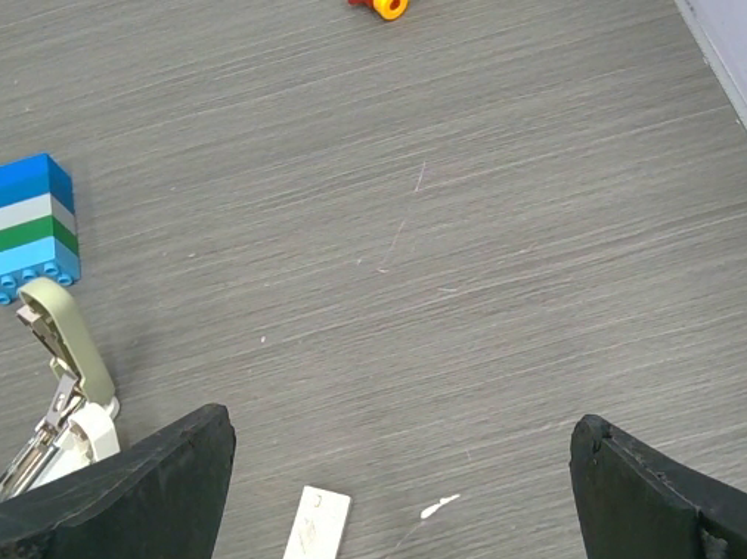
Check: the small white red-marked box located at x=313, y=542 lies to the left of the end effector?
Yep

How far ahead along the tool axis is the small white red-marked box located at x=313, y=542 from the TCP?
Measured along the approach axis, the fingertips are short of the small white red-marked box located at x=313, y=542 by 7.1 centimetres.

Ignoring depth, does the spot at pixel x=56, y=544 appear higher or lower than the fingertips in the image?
In the image, the spot at pixel x=56, y=544 appears lower than the fingertips.

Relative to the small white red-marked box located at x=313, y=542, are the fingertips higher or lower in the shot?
In the shot, the fingertips appear higher than the small white red-marked box located at x=313, y=542.

